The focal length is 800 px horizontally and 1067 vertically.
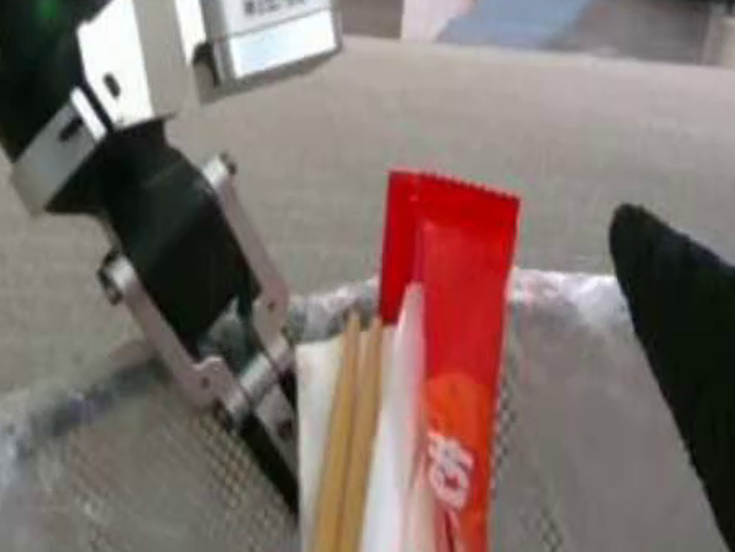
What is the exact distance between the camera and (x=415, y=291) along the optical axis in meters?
0.196

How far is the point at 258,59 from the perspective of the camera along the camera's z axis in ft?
0.663

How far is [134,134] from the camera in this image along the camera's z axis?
18.4 centimetres

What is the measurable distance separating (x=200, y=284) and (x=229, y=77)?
4.2cm

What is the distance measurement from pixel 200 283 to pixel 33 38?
0.060m

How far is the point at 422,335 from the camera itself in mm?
189

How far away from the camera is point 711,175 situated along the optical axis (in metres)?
2.041

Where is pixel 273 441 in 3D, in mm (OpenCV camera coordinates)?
(-23, 31, 197)

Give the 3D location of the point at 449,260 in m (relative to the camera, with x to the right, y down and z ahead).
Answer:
(0.019, -0.003, 0.199)

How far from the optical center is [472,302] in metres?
0.197

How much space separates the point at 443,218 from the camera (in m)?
0.204

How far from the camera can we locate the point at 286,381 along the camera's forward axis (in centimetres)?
19.8
